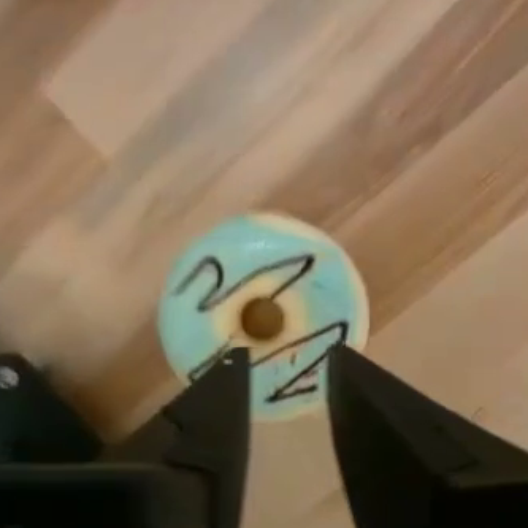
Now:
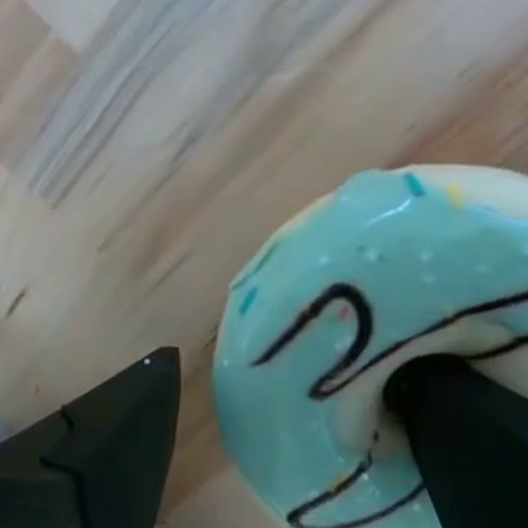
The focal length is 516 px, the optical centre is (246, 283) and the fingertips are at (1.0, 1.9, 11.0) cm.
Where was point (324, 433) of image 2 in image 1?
[204, 330]
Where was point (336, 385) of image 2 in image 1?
[209, 305]
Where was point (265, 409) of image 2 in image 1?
[178, 316]
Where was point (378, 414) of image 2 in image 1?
[236, 325]
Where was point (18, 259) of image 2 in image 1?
[68, 260]
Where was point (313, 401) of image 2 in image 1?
[198, 313]
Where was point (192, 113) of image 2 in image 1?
[159, 188]
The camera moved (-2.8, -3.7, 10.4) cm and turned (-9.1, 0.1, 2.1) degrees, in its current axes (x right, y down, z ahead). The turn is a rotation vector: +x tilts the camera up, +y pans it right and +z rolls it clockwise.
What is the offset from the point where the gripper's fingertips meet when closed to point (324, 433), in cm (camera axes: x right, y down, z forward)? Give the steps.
In image 1: (204, 330)
Lens distortion: small
Without the rotation = (204, 330) rotated by (9.1, -0.1, -2.1) degrees = (203, 249)
Disparity in y = 249 - 433 = -184 px
Pixels from centre = 249 - 283 = -34 px
Depth = (focal length * move down - pixels from centre * move ahead) / disparity = (516 * (-3.7) - (-34) * 10.4) / (-184) = (-1909.2 - (-353.6)) / (-184) = -1555.6 / (-184) = 8.5 cm
Right of the camera = (x - centre x) * depth / focal length = (324 - 246) * 8.5 / 516 = 1.3 cm
Down from the camera = (y - centre y) * depth / focal length = (433 - 283) * 8.5 / 516 = 2.5 cm
Offset = (right, down, depth) - fingertips = (1.3, 2.5, 8.5) - (1.0, 1.9, 11.0) = (0.3, 0.6, -2.5) cm
Between the fingers? maybe
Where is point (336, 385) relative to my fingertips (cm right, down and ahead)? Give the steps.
In image 1: (209, 305)
Lens distortion: small
Without the rotation = (209, 305) rotated by (9.1, -0.1, -2.1) degrees = (207, 224)
Disparity in y = 224 - 385 = -161 px
Pixels from centre = 224 - 283 = -59 px
Depth = (focal length * move down - pixels from centre * move ahead) / disparity = (516 * (-3.7) - (-59) * 10.4) / (-161) = (-1909.2 - (-613.6)) / (-161) = -1295.6 / (-161) = 8.0 cm
Right of the camera = (x - centre x) * depth / focal length = (336 - 246) * 8.0 / 516 = 1.4 cm
Down from the camera = (y - centre y) * depth / focal length = (385 - 283) * 8.0 / 516 = 1.6 cm
Offset = (right, down, depth) - fingertips = (1.4, 1.6, 8.0) - (1.0, 1.9, 11.0) = (0.4, -0.3, -3.0) cm
Between the fingers? maybe
